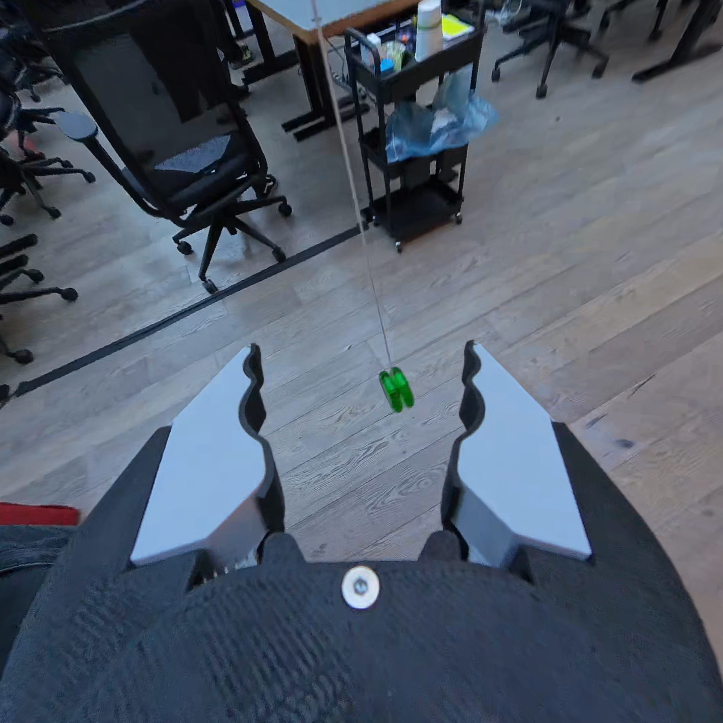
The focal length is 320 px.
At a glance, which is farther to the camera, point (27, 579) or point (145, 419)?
point (145, 419)

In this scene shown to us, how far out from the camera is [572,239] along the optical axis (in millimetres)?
1382

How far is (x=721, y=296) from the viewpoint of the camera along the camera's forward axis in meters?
1.136

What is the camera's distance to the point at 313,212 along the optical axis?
1789mm

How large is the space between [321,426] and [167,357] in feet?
2.731

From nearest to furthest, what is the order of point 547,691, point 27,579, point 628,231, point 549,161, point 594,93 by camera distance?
point 547,691 < point 27,579 < point 628,231 < point 549,161 < point 594,93

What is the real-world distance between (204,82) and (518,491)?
153.4 cm

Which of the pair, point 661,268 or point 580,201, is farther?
point 580,201

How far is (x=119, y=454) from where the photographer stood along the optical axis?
4.109 feet

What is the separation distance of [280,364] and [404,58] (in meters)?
1.106

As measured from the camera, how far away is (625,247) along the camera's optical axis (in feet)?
4.318

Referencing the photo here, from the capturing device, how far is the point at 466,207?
160.1 cm

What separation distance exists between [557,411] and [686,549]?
44.8cm

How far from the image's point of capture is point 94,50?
2.824 feet

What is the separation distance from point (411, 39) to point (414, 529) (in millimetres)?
1517

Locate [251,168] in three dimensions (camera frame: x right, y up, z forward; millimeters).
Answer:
(-473, 830, 1386)

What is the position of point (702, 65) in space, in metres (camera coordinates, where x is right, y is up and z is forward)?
(2.006, 1.739, 1.863)

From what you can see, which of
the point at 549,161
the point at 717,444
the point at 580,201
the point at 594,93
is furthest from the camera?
the point at 594,93

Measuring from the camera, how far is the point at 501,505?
0.214 feet

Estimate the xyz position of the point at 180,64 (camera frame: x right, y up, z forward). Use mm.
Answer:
(-566, 932, 1020)

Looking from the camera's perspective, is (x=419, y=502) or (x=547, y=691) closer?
(x=547, y=691)

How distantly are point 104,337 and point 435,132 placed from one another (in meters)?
1.739

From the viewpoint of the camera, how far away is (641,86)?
1856mm
